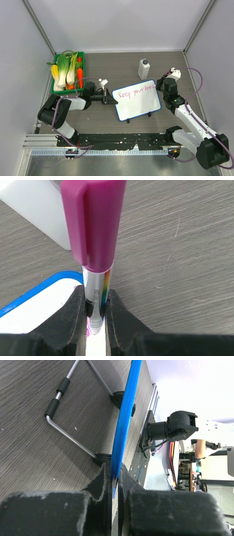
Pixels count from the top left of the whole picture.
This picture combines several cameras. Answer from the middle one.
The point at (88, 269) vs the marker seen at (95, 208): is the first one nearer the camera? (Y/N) N
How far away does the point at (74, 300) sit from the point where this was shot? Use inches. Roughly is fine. In camera coordinates, the point at (74, 300) has a depth of 5 inches.
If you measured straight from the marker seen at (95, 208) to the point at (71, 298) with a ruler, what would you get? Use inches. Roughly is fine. Measured point to point, the marker seen at (95, 208) and the point at (71, 298) are 3 inches apart.
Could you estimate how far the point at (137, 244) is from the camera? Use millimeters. From the lens, the point at (137, 244) is about 327 millimeters away.
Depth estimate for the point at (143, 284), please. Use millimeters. From the lens, the point at (143, 284) is about 310 millimeters away.
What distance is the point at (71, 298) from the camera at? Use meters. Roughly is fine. The point at (71, 298) has a depth from the camera of 0.12 meters.
